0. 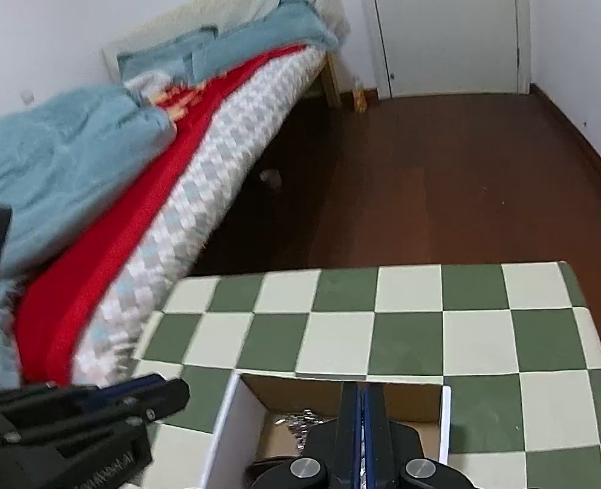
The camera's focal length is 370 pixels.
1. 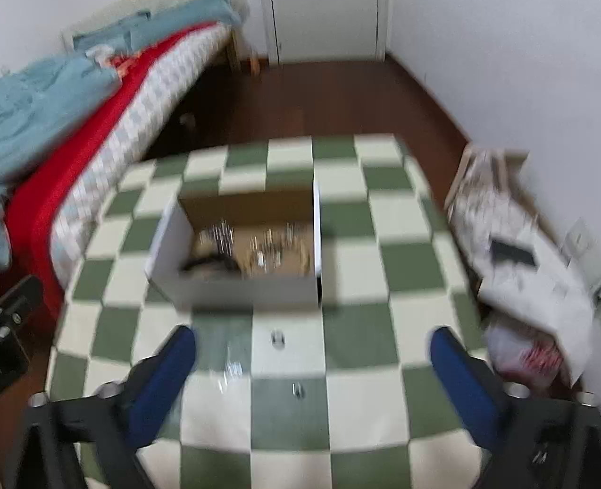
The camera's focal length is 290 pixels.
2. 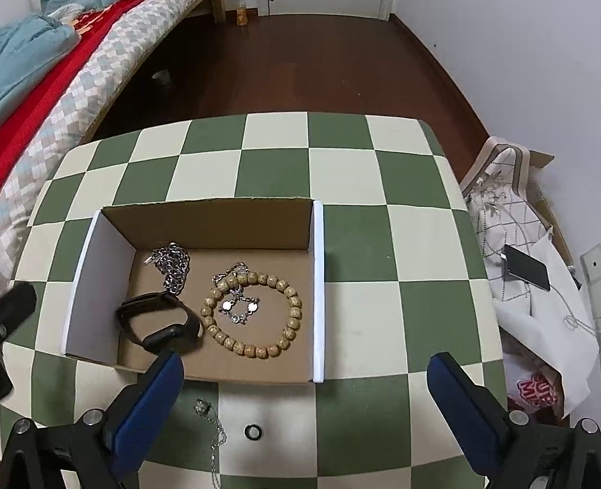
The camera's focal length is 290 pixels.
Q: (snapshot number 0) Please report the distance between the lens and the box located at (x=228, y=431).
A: Around 27.1 centimeters.
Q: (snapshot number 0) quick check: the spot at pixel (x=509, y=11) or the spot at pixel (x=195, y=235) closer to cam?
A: The spot at pixel (x=195, y=235).
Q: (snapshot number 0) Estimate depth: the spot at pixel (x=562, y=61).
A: Around 126.5 centimeters.
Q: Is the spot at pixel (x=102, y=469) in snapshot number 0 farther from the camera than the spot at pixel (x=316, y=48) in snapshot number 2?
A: No.
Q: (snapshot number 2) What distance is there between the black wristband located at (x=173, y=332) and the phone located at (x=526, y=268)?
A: Around 65.2 centimeters.
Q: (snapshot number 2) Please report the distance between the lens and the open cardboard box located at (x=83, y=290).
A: Around 16.9 centimeters.
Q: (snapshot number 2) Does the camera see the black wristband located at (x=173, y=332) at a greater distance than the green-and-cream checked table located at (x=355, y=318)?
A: No.
